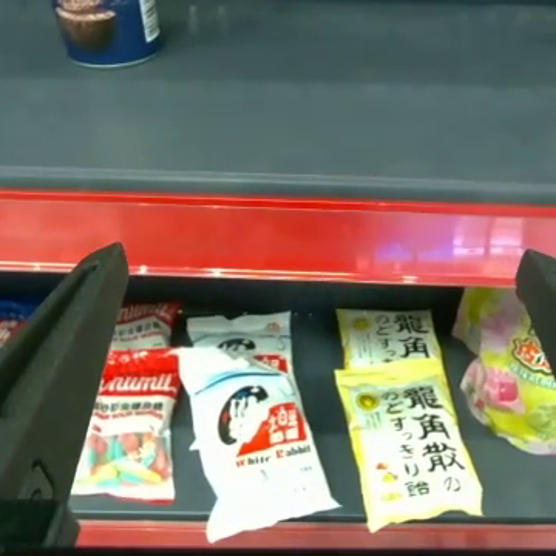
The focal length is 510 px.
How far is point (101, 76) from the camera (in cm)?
29.1
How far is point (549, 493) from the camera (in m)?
0.484
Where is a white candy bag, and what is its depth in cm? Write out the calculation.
Pixel: (255, 445)
Endpoints: (225, 353), (273, 524)
Apparent span = sqrt((273 - 225)**2 + (524 - 353)**2) = 178 px
Real span ~ 16.3 cm
Depth = focal length * real span / apparent span = 510 * 16.3 / 178 = 46.7 cm
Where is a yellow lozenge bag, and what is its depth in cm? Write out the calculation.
Pixel: (420, 484)
Endpoints: (393, 363), (427, 518)
Apparent span = sqrt((427 - 393)**2 + (518 - 363)**2) = 159 px
Real span ~ 16.0 cm
Depth = focal length * real span / apparent span = 510 * 16.0 / 159 = 51.3 cm
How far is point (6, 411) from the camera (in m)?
0.081
